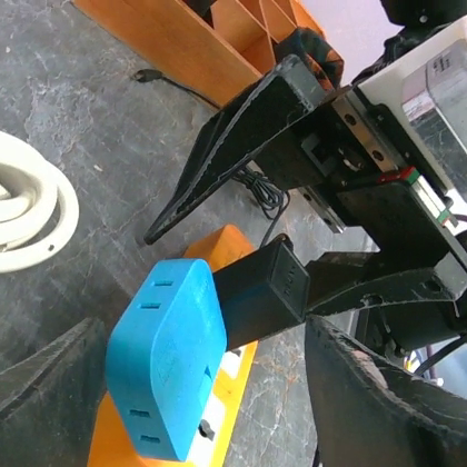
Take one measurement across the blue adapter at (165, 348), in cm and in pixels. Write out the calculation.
True size ≈ 6.8 cm
Edge pixels: (134, 445), (195, 259)
Size in pixels = √((195 - 134)² + (445 - 259)²) = 196 px
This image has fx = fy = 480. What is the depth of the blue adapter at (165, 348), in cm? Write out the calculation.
Distance = focal length × true size / size in pixels = 480 × 6.8 / 196 = 16.7 cm
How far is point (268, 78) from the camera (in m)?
0.187
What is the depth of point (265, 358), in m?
0.313
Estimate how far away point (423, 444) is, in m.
0.066
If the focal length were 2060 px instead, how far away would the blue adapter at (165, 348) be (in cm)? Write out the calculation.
Distance = focal length × true size / size in pixels = 2060 × 6.8 / 196 = 71.5 cm
